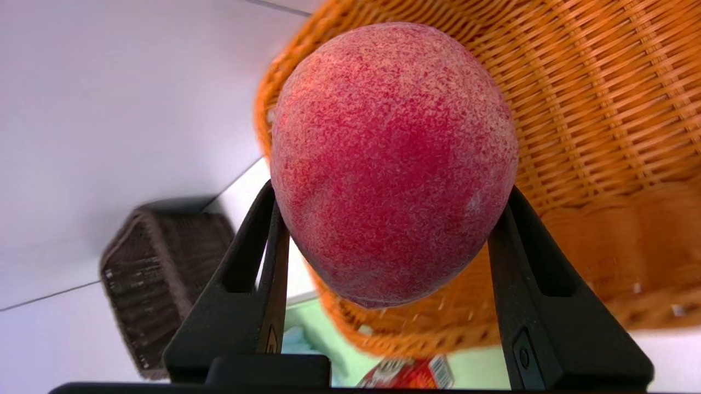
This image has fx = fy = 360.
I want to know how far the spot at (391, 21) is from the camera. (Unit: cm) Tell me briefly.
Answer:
Roughly 19.7 centimeters.
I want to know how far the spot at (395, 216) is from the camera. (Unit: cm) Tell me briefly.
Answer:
Roughly 8.4 centimeters.
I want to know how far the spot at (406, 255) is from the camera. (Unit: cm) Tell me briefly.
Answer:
Roughly 8.9 centimeters.
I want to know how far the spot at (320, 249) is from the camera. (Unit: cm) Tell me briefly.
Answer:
Roughly 9.3 centimeters.
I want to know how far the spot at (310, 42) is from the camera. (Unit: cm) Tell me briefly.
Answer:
Roughly 20.6 centimeters.
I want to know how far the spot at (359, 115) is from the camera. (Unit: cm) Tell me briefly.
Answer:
Roughly 8.0 centimeters.
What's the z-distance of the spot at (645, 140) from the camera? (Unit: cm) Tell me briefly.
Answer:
About 17.5 centimeters from the camera.
